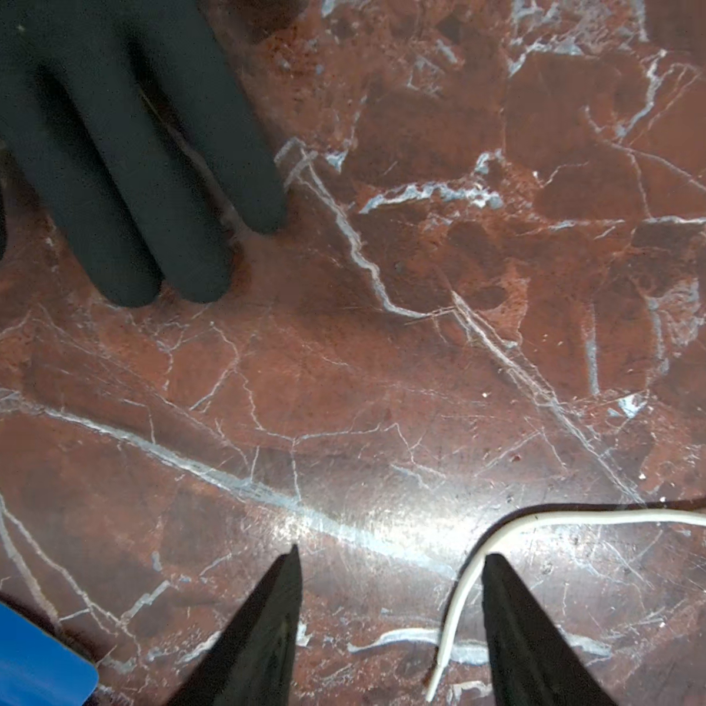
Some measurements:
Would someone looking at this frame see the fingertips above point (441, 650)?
yes
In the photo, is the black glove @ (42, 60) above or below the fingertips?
above
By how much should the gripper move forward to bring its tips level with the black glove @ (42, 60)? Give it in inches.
3.0
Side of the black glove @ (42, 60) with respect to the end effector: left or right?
left
